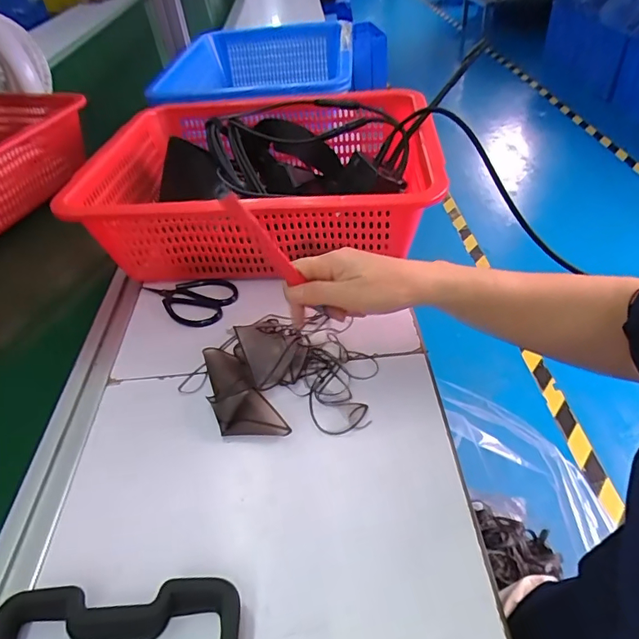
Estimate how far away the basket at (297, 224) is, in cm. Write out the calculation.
Endpoints: (49, 206), (450, 179)
Actual size ~ 48.3 cm
Size in the image = sqrt((450 - 49)**2 + (206 - 179)**2) = 402 px
Focal length ~ 470 px
Distance = focal length * actual size / size in the image = 470 * 48.3 / 402 = 56.5 cm
